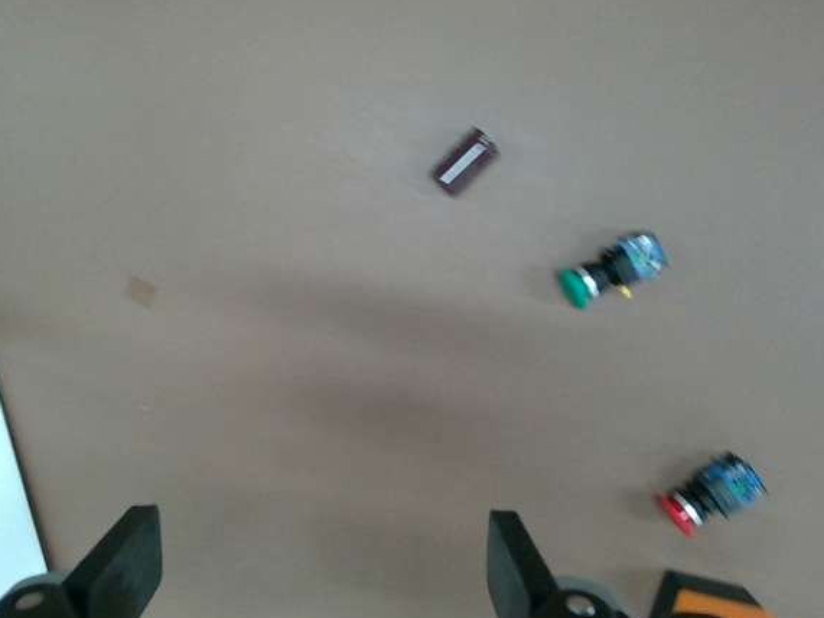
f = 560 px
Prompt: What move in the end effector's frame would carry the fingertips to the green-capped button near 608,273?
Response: 21.3 centimetres to the right / 6.2 centimetres up / 30.1 centimetres forward

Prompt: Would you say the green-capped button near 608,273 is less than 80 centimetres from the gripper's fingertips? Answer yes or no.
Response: yes

